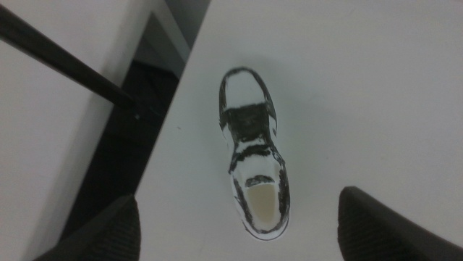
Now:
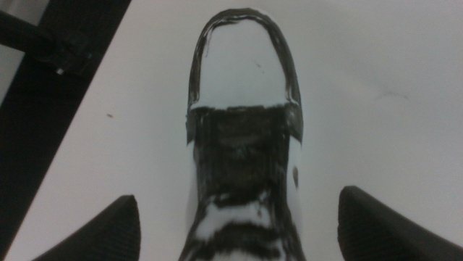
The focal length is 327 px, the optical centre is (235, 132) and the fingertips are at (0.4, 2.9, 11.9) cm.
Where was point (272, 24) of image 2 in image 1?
[254, 71]
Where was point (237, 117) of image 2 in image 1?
[245, 109]
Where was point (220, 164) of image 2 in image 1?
[240, 127]
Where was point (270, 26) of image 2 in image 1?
[253, 72]
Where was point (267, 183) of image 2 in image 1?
[261, 131]
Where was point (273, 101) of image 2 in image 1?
[259, 101]
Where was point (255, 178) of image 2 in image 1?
[256, 130]
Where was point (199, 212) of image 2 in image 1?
[235, 145]
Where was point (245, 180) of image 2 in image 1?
[252, 131]
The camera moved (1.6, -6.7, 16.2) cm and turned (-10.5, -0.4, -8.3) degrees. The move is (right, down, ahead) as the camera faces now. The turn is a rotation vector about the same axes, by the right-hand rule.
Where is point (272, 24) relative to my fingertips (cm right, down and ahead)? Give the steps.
In image 1: (254, 71)
Lens distortion: small
With the camera's turn undone = (254, 71) rotated by (10.5, 0.4, 8.3) degrees = (271, 10)
Shift in y = 10 - 24 = -14 px
Pixels from centre = 10 - 132 = -122 px
Depth = (focal length * move down - pixels from centre * move ahead) / shift = (327 * (-6.7) - (-122) * 16.2) / (-14) = (-2190.9 - (-1976.4)) / (-14) = -214.5 / (-14) = 15.3 cm
Right of the camera = (x - centre x) * depth / focal length = (272 - 235) * 15.3 / 327 = 1.7 cm
Down from the camera = (y - centre y) * depth / focal length = (24 - 132) * 15.3 / 327 = -5.1 cm
Offset = (right, down, depth) - fingertips = (1.7, -5.1, 15.3) - (0.4, 2.9, 11.9) = (1.3, -8.0, 3.4) cm
Between the fingers? no
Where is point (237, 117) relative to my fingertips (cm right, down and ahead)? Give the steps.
In image 1: (245, 109)
Lens distortion: small
With the camera's turn undone = (245, 109) rotated by (10.5, 0.4, 8.3) degrees = (255, 49)
Shift in y = 49 - 117 = -68 px
Pixels from centre = 49 - 132 = -83 px
Depth = (focal length * move down - pixels from centre * move ahead) / shift = (327 * (-6.7) - (-83) * 16.2) / (-68) = (-2190.9 - (-1344.6)) / (-68) = -846.3 / (-68) = 12.4 cm
Right of the camera = (x - centre x) * depth / focal length = (237 - 235) * 12.4 / 327 = 0.1 cm
Down from the camera = (y - centre y) * depth / focal length = (117 - 132) * 12.4 / 327 = -0.6 cm
Offset = (right, down, depth) - fingertips = (0.1, -0.6, 12.4) - (0.4, 2.9, 11.9) = (-0.3, -3.5, 0.5) cm
Between the fingers? no
